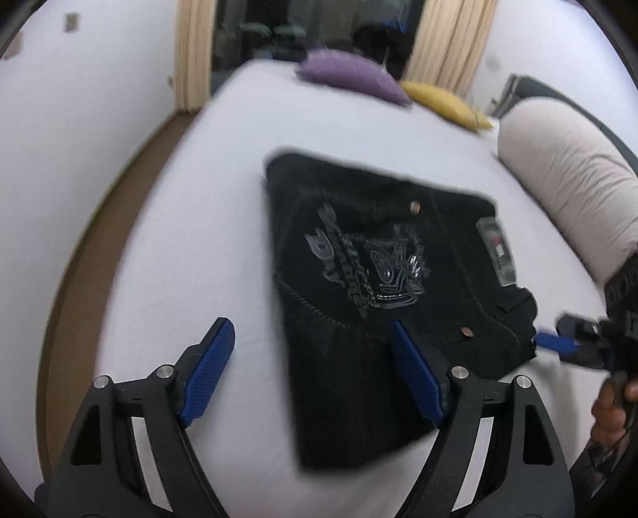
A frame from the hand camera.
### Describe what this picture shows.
A gripper with blue-padded fingers reaches toward a folded black denim garment on a white bed, with cushions and a curtained window behind it and a hand holding another gripper at the right.

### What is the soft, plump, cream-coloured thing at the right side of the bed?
It is a pillow.

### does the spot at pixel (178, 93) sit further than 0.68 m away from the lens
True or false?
True.

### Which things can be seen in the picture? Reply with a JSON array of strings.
["bed", "folded black denim garment", "purple cushion", "yellow cushion", "beige pillow", "curtains", "window", "grippers with blue pads", "hand"]

